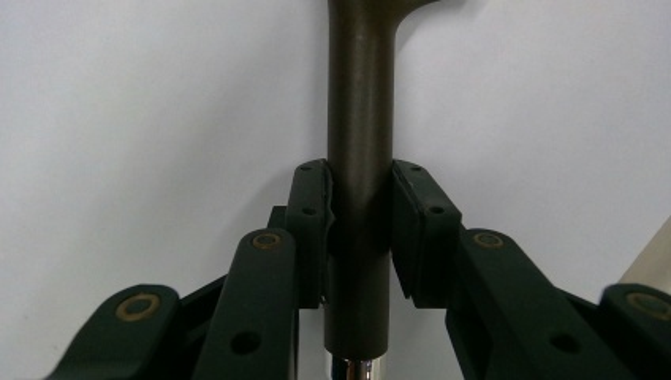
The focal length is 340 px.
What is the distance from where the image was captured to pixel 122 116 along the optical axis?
0.108 meters

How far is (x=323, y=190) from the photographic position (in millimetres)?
83

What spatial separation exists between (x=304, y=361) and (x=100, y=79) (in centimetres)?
11.2

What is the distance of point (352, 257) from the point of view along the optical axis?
0.287 feet

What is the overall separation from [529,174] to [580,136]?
0.020 metres

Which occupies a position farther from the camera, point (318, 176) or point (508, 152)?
point (508, 152)

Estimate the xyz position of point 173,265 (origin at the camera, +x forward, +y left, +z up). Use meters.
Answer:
(0.112, 0.053, -0.025)

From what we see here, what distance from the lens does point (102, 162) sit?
0.109 metres

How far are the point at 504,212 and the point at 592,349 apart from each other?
0.230 ft

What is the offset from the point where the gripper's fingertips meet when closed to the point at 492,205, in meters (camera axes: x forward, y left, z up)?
(0.001, -0.042, -0.003)

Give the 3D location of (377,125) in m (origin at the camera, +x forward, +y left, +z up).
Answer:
(0.086, -0.010, 0.016)

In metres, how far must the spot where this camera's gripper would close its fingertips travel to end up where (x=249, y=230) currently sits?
0.040

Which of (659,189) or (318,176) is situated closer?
(318,176)

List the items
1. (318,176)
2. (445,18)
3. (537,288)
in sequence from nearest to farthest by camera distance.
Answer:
(537,288) < (318,176) < (445,18)

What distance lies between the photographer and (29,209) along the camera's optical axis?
0.359ft

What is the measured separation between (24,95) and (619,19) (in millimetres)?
189

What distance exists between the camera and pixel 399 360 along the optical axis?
11.7 cm

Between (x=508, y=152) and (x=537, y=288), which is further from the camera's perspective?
(x=508, y=152)

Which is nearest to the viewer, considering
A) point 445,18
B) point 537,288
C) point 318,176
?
point 537,288

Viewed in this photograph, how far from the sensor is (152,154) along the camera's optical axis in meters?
0.109

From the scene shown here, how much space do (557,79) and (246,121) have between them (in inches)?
3.96

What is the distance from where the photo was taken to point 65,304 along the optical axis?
112 millimetres

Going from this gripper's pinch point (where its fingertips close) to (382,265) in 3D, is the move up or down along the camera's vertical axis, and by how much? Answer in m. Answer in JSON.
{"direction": "down", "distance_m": 0.018}

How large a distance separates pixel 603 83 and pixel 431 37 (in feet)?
0.191

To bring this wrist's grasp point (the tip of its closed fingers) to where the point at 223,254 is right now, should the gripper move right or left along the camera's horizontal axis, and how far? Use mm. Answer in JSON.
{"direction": "left", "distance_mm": 46}

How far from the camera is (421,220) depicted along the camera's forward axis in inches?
2.84

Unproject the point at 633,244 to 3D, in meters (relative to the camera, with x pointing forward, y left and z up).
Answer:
(0.115, -0.100, -0.018)
